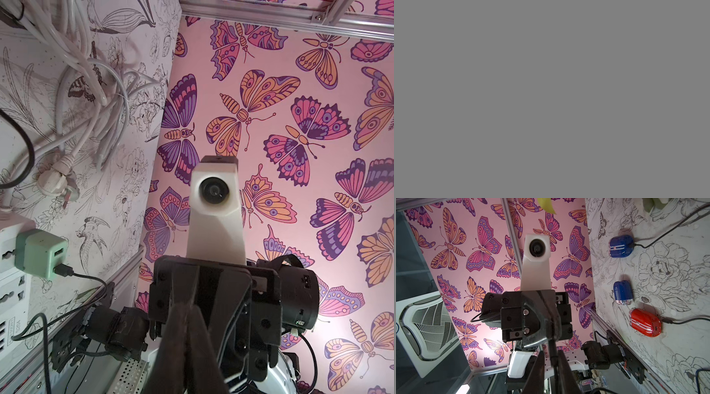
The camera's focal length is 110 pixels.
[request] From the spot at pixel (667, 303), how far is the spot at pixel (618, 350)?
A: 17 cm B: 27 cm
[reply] B
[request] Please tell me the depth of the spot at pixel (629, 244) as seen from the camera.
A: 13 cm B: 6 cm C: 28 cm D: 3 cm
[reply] C
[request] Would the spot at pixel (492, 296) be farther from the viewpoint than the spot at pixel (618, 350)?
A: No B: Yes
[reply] A
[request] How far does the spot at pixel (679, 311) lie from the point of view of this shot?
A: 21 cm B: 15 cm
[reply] A
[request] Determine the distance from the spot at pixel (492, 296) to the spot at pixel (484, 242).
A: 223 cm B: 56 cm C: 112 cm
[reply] B
